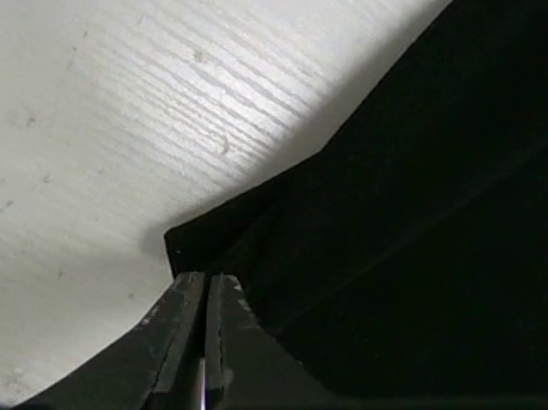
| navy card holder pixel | Not in this picture |
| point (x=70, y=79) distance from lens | 16.2 centimetres |
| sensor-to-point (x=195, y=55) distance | 17.4 centimetres |
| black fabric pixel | (x=545, y=171) |
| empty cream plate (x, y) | Empty cream plate not found |
